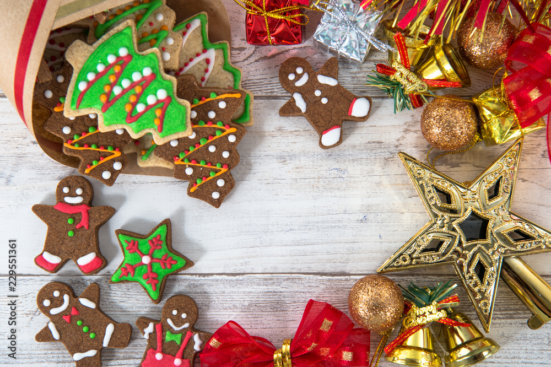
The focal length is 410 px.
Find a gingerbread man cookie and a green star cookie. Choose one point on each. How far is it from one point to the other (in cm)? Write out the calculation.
Gingerbread man cookie: pixel (80, 323), depth ≈ 28.4 cm
Green star cookie: pixel (149, 259), depth ≈ 28.3 cm
Offset in the image plane ≈ 6.6 cm
Depth offset = 28.4 - 28.3 = 0.1 cm
Total distance = √(offset in the image plane² + depth offset²) = √(6.6² + 0.1²) = 6.6 cm
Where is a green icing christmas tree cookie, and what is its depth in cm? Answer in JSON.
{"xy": [125, 87], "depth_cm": 25.7}
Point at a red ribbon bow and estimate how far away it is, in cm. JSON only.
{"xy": [305, 345], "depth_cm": 26.6}
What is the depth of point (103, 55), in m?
0.252
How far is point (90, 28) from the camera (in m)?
0.257
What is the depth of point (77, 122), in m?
0.267
